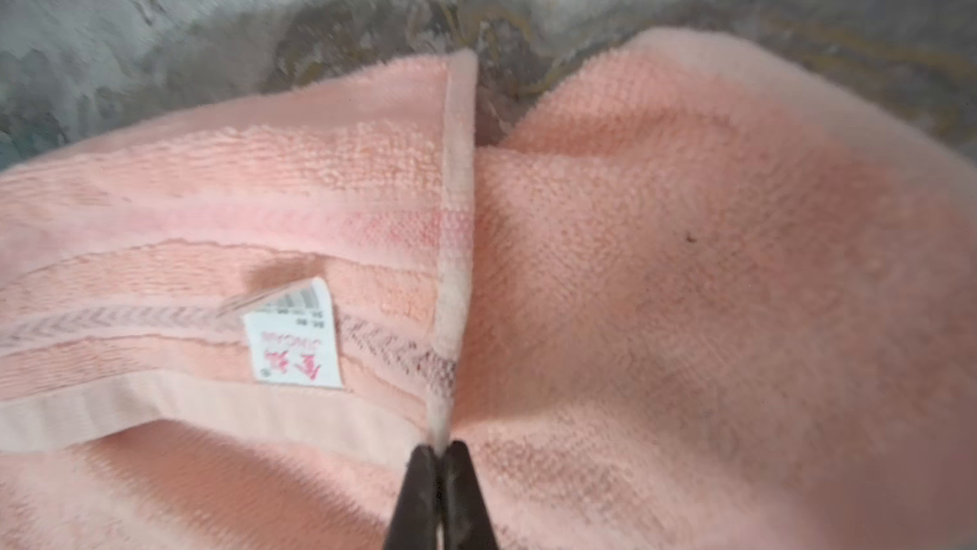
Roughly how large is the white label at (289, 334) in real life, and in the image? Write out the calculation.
Actual span ≈ 2.6 cm
Edges: (283, 287), (297, 385)
Span in pixels = sqrt((297 - 283)^2 + (385 - 287)^2) = 99 px
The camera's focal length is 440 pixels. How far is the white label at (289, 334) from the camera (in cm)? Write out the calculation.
Distance from the camera = focal length * actual span / span in pixels = 440 * 2.6 / 99 = 11.6 cm
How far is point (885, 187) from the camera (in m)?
0.071
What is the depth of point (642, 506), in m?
0.095
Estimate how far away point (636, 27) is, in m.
0.098
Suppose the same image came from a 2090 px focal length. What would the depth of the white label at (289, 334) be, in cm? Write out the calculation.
Distance from the camera = focal length * actual span / span in pixels = 2090 * 2.6 / 99 = 54.9 cm
